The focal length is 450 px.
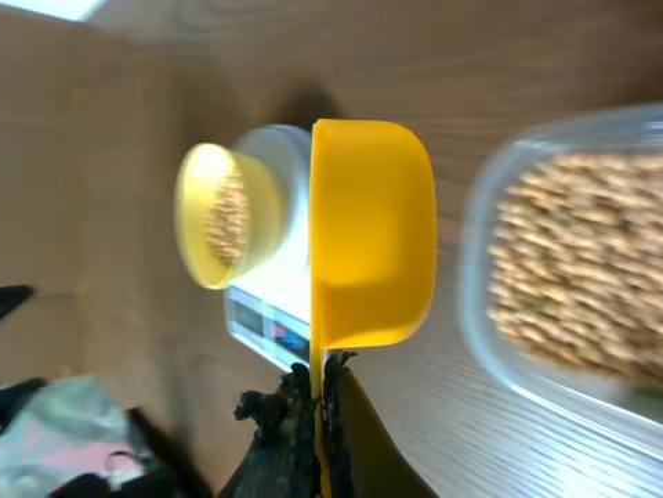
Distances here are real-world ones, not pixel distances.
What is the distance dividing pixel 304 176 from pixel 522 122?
15.6cm

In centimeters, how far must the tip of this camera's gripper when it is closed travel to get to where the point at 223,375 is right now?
47.8

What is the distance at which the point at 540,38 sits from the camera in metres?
0.248

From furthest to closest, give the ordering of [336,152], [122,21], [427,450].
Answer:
[122,21], [427,450], [336,152]

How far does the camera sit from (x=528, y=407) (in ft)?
0.878

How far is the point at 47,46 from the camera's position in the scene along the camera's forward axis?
0.897 m

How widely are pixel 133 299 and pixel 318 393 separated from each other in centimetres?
76.3

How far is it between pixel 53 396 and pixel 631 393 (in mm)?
1199

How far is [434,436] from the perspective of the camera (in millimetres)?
318

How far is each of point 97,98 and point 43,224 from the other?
0.312 metres

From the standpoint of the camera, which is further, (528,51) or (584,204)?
(528,51)

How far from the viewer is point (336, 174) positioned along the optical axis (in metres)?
0.102

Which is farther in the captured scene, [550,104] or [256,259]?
[256,259]

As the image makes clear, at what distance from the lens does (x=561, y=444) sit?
25.5 centimetres

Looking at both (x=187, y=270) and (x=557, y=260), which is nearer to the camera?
(x=557, y=260)

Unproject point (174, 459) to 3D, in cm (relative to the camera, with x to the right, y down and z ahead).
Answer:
(-23.6, 31.6, 65.7)

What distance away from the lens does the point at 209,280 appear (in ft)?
1.229

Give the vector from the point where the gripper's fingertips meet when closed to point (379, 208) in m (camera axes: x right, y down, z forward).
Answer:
(0.017, -0.044, 0.008)

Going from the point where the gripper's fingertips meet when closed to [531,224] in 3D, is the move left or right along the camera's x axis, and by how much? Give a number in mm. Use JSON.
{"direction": "right", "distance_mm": 93}

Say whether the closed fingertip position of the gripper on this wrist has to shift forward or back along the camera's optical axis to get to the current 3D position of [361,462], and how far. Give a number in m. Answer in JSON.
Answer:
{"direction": "back", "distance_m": 0.034}

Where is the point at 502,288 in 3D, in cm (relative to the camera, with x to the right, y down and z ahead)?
(7.7, 1.8, 20.7)

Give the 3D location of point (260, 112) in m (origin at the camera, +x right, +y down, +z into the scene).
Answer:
(-0.072, -0.136, 0.445)

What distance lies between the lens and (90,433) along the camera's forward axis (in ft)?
3.638

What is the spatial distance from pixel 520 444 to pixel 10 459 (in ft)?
3.901

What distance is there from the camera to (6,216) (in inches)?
35.32

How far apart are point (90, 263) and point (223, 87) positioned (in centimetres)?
66.0

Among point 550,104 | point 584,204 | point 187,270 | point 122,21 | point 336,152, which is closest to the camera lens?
point 336,152
